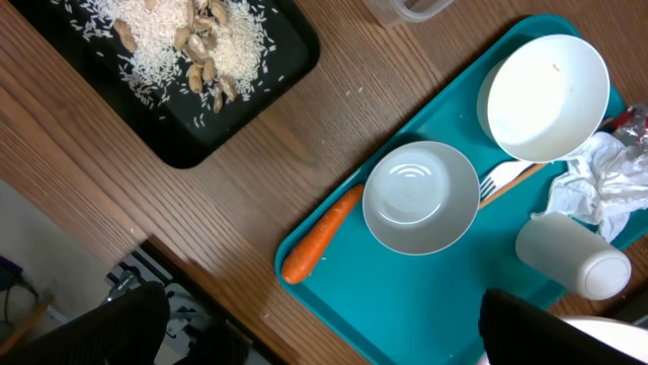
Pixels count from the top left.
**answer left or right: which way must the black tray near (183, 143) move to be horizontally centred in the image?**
right

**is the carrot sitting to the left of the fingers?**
yes

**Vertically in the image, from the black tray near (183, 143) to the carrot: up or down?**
down

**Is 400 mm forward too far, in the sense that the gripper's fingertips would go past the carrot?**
yes

